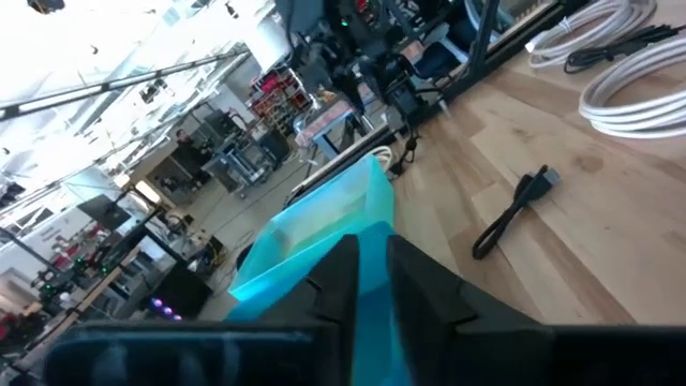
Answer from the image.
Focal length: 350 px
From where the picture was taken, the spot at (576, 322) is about 23.1 cm away.
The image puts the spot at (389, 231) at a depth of 36.6 cm.
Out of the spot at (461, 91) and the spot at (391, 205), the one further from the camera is the spot at (461, 91).
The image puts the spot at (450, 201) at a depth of 44.2 cm.
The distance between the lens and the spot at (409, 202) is 51.2 cm.
